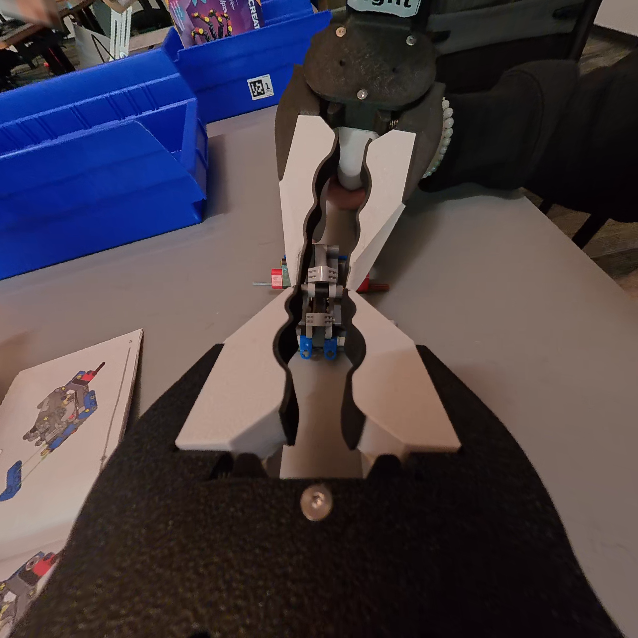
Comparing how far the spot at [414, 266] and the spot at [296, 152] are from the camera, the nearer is the spot at [296, 152].
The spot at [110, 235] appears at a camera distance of 28 cm.
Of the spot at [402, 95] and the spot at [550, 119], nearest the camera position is the spot at [402, 95].
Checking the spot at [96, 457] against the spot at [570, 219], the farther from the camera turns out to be the spot at [570, 219].
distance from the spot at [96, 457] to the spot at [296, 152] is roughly 22 cm
